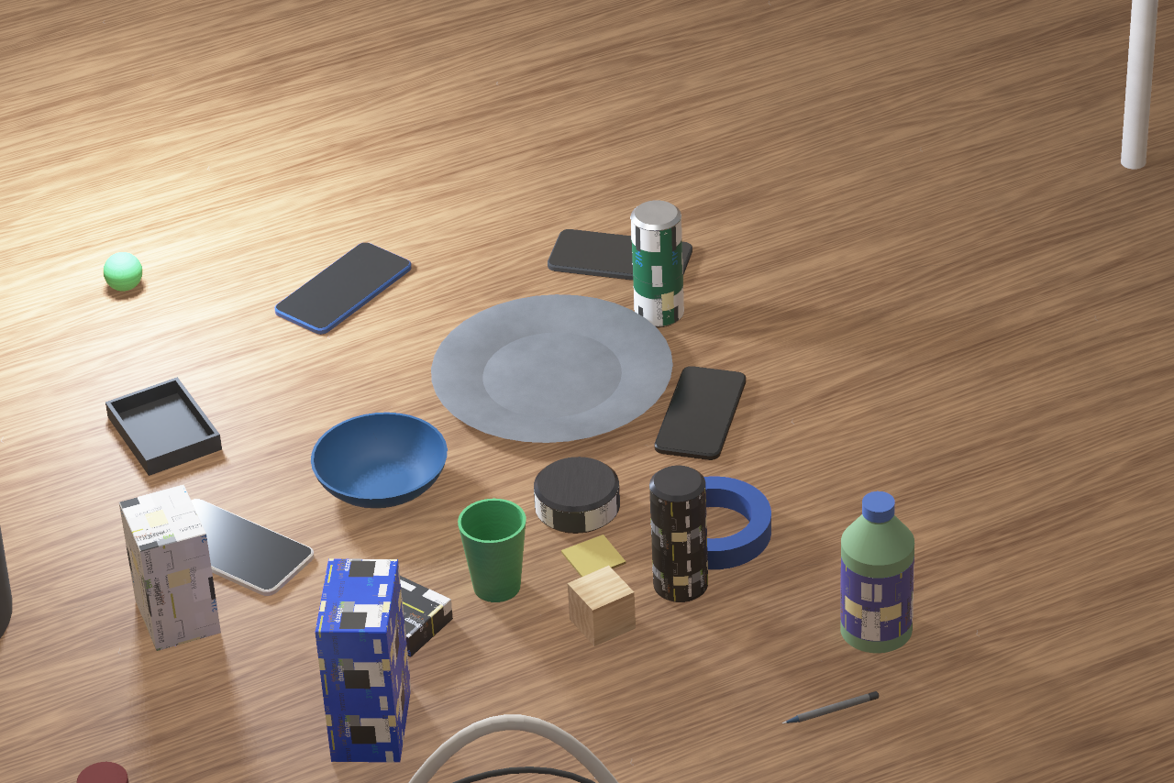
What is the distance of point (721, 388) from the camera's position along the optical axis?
3421mm

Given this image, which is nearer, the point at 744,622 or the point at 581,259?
the point at 744,622

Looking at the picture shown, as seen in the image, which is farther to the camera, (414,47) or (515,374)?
(414,47)

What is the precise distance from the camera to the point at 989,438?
131.93 inches

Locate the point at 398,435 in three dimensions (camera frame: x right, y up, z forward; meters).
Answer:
(-0.192, -0.044, 3.364)

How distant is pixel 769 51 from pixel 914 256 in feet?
1.47

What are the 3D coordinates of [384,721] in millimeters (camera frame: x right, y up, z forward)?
(-183, -298, 2986)

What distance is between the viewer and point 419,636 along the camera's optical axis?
3128 millimetres

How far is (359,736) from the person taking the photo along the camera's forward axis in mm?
3000

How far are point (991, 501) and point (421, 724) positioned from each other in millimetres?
627

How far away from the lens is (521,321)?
11.558 ft

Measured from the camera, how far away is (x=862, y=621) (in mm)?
3087

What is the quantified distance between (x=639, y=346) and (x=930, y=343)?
30.7 cm

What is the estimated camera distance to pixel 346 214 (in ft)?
12.18

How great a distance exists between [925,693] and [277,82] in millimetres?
1282

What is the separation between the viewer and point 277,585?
3.21 metres

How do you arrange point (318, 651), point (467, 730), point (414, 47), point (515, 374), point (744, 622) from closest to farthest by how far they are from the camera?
point (467, 730), point (318, 651), point (744, 622), point (515, 374), point (414, 47)
